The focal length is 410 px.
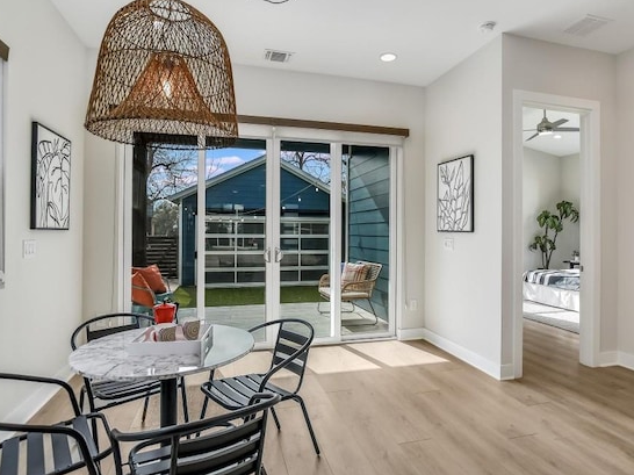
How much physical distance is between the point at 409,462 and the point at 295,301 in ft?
8.01

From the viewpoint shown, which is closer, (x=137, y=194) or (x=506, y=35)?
(x=506, y=35)

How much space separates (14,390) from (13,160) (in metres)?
1.41

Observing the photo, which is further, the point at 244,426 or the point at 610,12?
the point at 610,12

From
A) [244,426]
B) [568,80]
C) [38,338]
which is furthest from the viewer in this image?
[568,80]

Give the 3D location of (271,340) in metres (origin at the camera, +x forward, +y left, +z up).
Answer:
(4.29, 0.47, -1.08)

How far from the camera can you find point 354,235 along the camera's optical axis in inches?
183

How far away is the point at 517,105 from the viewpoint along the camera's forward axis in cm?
336

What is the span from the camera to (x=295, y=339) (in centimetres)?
244

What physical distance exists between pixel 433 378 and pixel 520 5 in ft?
9.90

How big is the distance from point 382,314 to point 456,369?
4.22 feet

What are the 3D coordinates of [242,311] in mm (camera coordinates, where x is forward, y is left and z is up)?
(4334, 783, -784)

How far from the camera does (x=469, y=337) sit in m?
3.80

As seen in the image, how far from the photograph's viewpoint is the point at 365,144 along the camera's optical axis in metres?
4.54

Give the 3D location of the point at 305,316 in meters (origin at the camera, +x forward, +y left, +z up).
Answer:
(4.51, 0.12, -0.87)

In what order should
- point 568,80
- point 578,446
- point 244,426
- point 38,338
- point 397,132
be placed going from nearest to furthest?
point 244,426 → point 578,446 → point 38,338 → point 568,80 → point 397,132

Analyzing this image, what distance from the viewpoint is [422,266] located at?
184 inches

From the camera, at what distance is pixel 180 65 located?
1752 mm

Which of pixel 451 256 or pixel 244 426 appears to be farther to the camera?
pixel 451 256

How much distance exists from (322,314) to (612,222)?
304cm

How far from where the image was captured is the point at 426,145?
4.63 m

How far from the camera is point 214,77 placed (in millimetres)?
1870

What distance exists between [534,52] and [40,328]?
4468 mm
